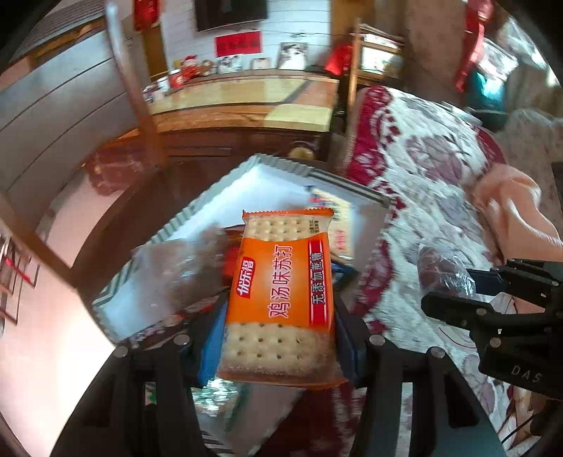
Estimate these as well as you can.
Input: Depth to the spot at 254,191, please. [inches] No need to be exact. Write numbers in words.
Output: Twelve inches
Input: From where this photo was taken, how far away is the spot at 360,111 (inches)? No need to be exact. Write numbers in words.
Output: Eighteen inches
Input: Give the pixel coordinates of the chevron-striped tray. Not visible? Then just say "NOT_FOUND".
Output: 197,207
